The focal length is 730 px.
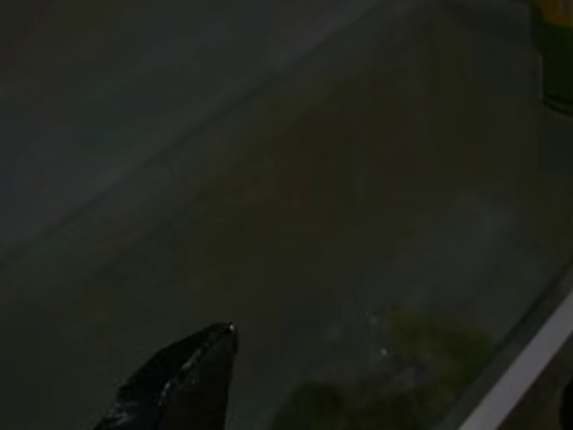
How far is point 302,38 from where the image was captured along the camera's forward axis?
0.518 m

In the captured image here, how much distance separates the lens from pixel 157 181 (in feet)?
1.596

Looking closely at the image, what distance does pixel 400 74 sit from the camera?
1.731 feet

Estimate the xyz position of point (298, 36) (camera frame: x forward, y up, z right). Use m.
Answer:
(0.515, 0.123, 0.010)

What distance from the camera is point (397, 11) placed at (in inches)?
20.66

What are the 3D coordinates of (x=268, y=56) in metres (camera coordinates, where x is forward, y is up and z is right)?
(0.507, 0.107, -0.011)

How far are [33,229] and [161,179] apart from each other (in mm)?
84

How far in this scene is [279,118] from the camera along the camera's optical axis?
514mm

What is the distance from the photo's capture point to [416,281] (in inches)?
19.69

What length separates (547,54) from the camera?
369 millimetres

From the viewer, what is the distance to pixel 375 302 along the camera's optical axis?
494 mm

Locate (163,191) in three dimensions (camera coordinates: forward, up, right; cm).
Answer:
(48.4, 1.4, -7.7)

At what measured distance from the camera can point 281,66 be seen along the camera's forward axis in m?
0.514
